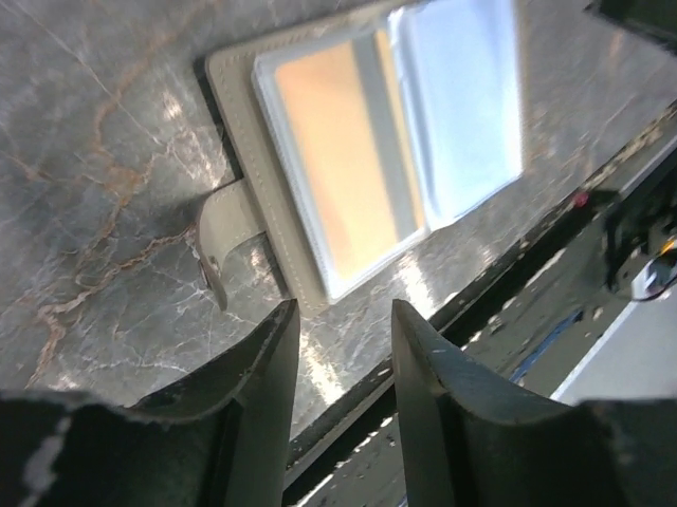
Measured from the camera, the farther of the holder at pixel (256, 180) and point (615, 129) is point (615, 129).
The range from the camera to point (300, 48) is 16 cm.
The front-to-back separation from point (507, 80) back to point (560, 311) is 11 cm.
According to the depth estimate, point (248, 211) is 17 cm from the camera.
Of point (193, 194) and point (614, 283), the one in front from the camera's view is point (193, 194).
